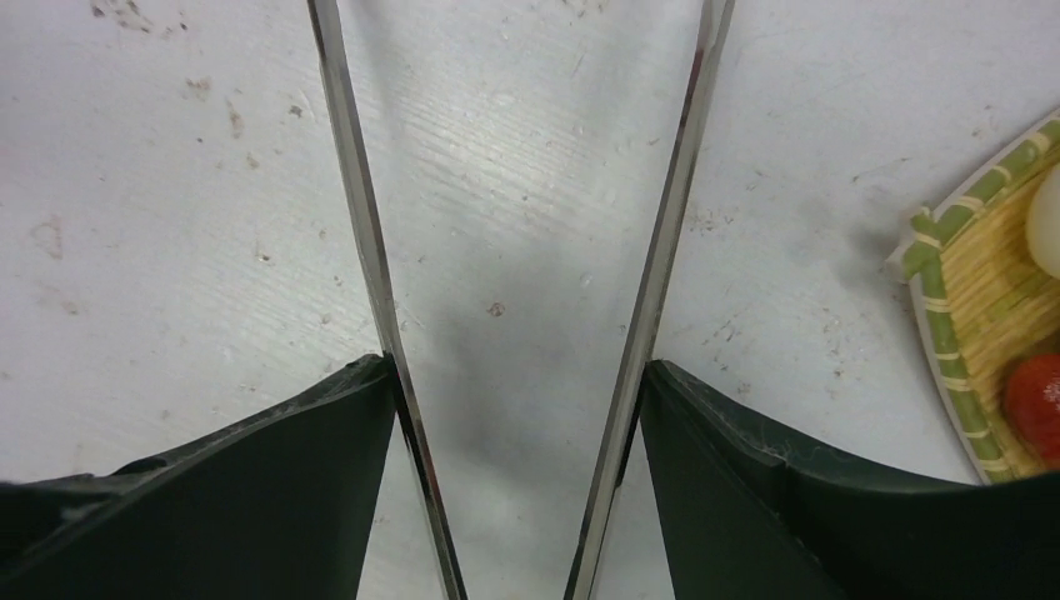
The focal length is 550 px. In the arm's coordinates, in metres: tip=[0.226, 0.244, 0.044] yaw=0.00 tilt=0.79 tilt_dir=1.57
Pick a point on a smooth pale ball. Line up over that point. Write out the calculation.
Smooth pale ball: at (1043, 215)
Spot straight below the gripper: (516, 342)
Gap right in the image ≈ 0.156 m
Gap up in the image ≈ 0.042 m
Image right, in the arm's axes = (cos(yaw), sin(yaw)) = (cos(0.00), sin(0.00)) = (1.000, 0.000)
Image up, in the arm's axes = (-sin(yaw), cos(yaw)) = (0.000, 1.000)
Move = gap right × image right + gap up × image up = 0.156 × (1.000, 0.000) + 0.042 × (0.000, 1.000) = (0.156, 0.042) m
Target = tip + move = (0.226, 0.244) + (0.156, 0.042) = (0.382, 0.286) m
Distance to move = √(0.156² + 0.042²) = 0.162 m
Already lined up (within 0.02 m)? 0.162 ≥ 0.02, so no
